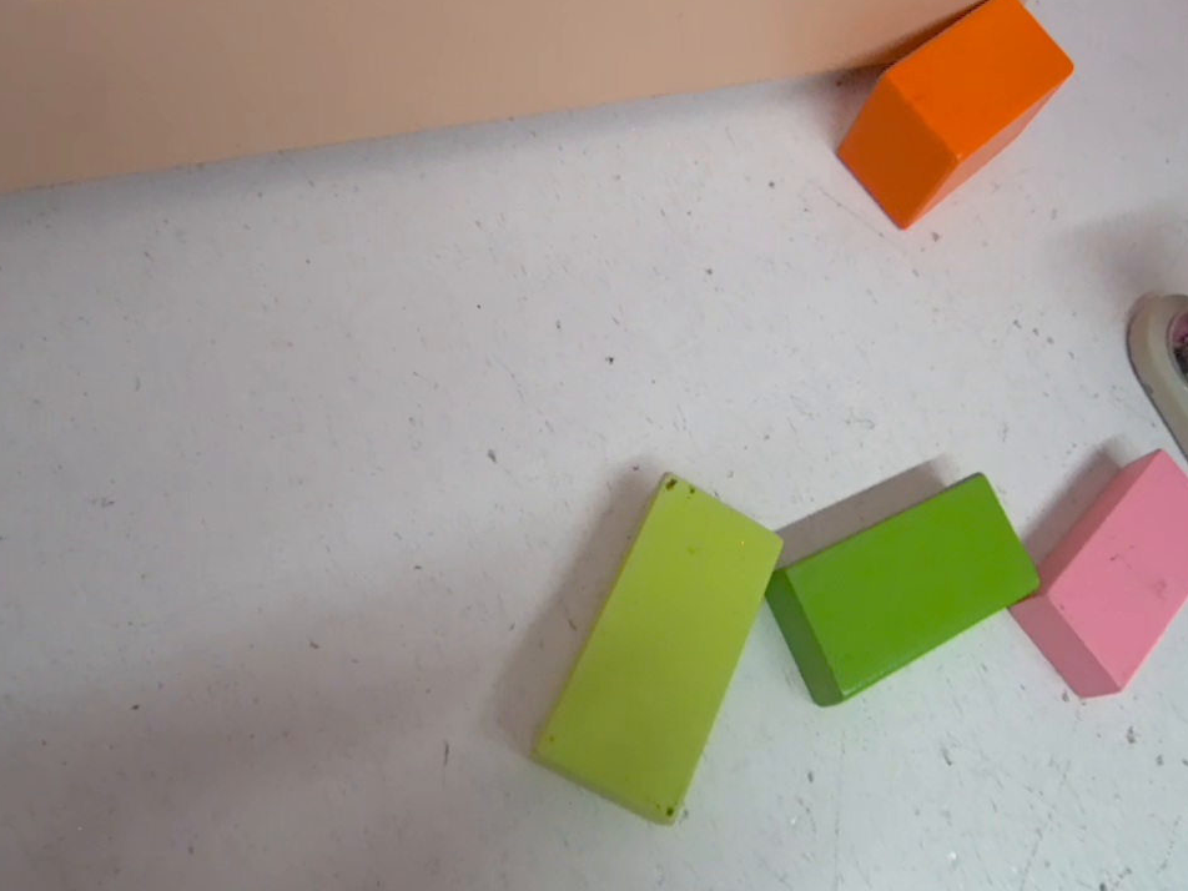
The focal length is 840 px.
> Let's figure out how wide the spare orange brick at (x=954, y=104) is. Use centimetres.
That'd be about 3.3 centimetres.
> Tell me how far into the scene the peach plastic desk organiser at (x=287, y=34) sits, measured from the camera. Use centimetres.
Somewhere near 15.4 centimetres.
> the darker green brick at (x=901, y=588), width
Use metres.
Roughly 0.029 metres.
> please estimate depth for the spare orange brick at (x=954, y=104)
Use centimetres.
I'd estimate 21.4 centimetres.
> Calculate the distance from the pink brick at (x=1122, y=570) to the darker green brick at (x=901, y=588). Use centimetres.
That's roughly 6.2 centimetres.
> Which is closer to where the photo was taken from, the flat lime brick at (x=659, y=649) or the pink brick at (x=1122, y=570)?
The nearer one is the flat lime brick.
